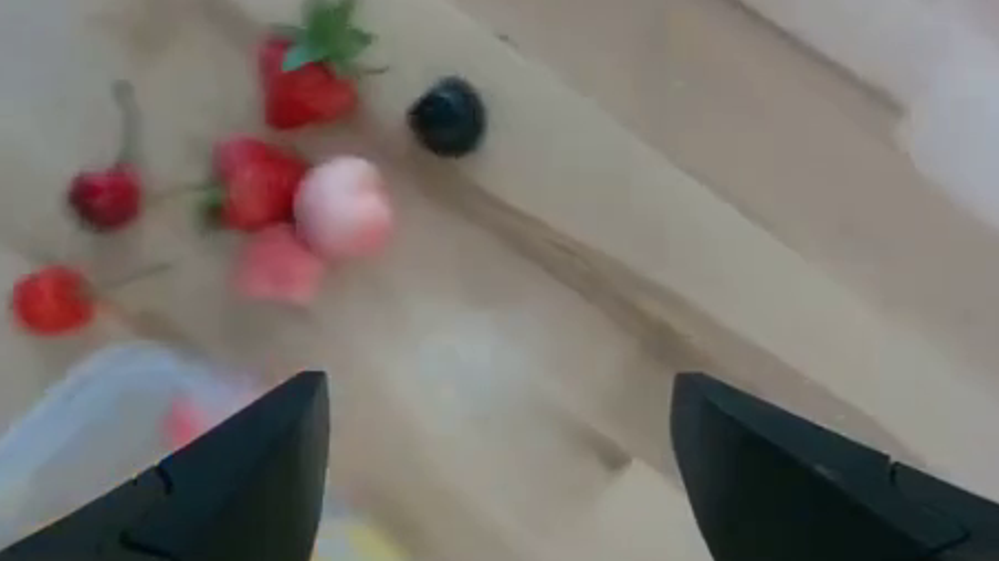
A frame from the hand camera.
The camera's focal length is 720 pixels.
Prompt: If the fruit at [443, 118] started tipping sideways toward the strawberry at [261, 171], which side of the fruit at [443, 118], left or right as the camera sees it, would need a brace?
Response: left

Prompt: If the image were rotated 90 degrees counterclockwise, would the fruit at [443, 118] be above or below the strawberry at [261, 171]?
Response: above

